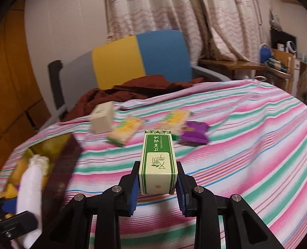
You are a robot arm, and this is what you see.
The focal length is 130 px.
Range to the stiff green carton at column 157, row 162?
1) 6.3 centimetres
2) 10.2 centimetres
2
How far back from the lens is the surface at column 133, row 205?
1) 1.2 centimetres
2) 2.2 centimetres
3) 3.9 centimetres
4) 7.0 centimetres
4
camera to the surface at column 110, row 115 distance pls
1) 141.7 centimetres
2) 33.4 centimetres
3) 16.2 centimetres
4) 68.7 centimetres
2
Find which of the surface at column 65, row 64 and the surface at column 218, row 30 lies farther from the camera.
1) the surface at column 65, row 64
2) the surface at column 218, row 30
1
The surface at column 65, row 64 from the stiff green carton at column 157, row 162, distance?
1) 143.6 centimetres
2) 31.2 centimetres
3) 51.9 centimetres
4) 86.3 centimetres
1
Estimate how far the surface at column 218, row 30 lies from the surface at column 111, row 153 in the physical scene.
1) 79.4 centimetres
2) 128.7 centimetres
2
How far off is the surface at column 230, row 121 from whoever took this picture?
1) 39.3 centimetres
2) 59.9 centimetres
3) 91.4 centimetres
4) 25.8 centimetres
4
